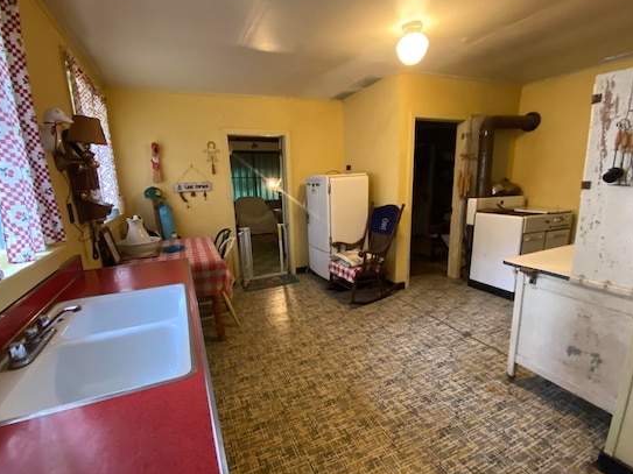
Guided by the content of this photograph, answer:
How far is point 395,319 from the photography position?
2.81 m

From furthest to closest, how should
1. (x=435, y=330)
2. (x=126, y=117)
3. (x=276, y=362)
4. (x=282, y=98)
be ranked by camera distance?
1. (x=282, y=98)
2. (x=126, y=117)
3. (x=435, y=330)
4. (x=276, y=362)

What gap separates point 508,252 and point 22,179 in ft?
12.7

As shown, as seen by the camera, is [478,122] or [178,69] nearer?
[178,69]

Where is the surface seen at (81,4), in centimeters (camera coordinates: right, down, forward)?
(-141, -138, 167)

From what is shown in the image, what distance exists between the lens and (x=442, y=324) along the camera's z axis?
8.91ft

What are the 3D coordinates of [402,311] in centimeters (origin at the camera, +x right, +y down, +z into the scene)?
(85, 76, 298)

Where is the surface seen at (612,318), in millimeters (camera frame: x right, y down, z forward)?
(1418, 397, 1491)

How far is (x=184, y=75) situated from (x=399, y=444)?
347cm

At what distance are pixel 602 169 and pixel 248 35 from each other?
2300 mm

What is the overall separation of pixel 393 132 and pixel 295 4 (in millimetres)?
1796

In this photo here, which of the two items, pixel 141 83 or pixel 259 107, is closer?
pixel 141 83

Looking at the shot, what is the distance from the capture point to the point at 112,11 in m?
1.77

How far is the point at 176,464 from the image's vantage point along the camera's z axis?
20.1 inches

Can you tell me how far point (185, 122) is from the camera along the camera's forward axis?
340cm

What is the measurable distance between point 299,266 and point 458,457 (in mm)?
3095

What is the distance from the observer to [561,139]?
365 cm

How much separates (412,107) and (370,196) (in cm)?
111

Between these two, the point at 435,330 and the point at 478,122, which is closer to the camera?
the point at 435,330

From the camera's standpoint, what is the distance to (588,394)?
1597mm

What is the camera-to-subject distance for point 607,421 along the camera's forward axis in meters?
1.67

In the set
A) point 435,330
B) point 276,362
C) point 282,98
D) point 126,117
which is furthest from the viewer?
point 282,98

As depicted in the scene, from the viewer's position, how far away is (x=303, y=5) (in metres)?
1.84
